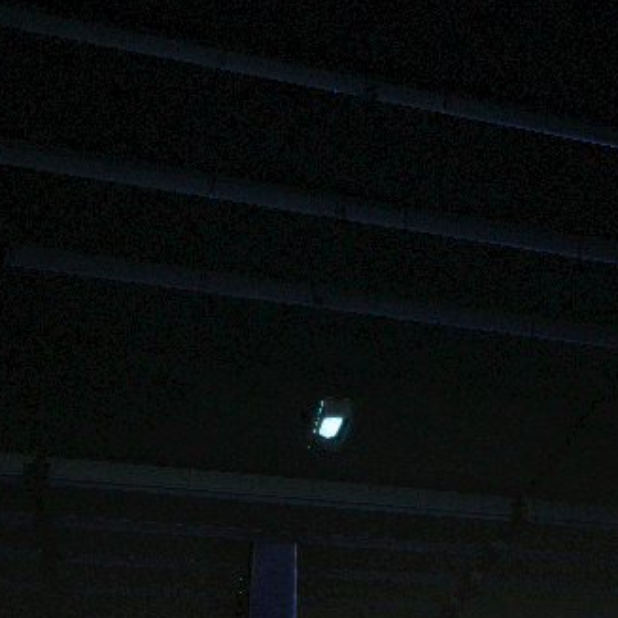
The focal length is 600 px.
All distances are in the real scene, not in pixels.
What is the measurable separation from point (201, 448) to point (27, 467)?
202 centimetres

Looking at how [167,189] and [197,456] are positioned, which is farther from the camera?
[197,456]

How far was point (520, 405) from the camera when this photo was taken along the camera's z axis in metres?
6.48

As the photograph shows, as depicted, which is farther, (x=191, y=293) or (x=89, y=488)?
(x=89, y=488)

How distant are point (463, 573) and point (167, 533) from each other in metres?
4.30

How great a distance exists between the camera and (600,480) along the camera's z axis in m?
7.47

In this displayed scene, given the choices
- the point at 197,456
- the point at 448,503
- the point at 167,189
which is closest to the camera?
the point at 167,189

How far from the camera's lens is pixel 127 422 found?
6637mm

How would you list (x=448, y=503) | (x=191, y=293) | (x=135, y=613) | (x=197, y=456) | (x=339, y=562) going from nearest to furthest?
(x=191, y=293) → (x=197, y=456) → (x=448, y=503) → (x=339, y=562) → (x=135, y=613)

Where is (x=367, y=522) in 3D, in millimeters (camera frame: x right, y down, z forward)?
(772, 2766, 7675)

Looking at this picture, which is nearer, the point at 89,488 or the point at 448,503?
the point at 89,488

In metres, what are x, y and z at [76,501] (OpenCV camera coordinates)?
(-2.74, 2.31, 7.28)

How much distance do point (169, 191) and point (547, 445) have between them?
5177 mm

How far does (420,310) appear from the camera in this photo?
538 cm

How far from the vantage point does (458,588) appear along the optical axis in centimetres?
899

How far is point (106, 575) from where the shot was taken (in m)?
8.54

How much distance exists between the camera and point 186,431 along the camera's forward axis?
6751 mm

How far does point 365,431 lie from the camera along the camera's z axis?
6.77 m

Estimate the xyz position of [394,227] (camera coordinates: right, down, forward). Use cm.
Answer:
(68, -62, 473)

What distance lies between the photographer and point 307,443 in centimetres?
688

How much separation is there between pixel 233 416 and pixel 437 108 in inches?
154

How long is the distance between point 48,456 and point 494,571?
6.30 meters

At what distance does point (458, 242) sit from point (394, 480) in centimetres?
375
